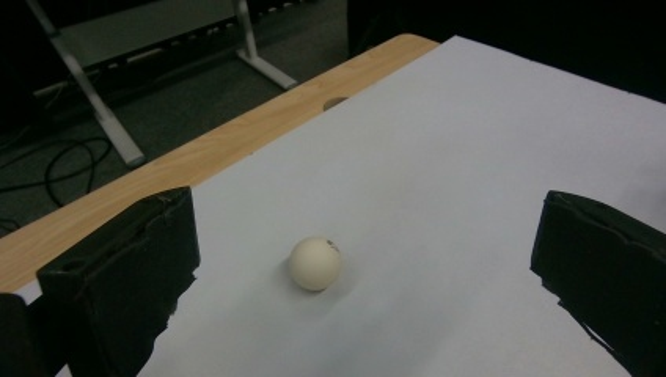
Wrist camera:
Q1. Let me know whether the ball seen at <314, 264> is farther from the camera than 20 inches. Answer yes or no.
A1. No.

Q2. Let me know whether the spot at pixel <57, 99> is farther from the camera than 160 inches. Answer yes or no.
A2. No.

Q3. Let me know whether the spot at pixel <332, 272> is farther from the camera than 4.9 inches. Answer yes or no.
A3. Yes.

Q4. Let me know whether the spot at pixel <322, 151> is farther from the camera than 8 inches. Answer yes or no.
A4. Yes.

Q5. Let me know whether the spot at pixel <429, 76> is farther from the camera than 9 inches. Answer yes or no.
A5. Yes.

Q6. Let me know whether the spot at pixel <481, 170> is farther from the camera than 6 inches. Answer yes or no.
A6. Yes.

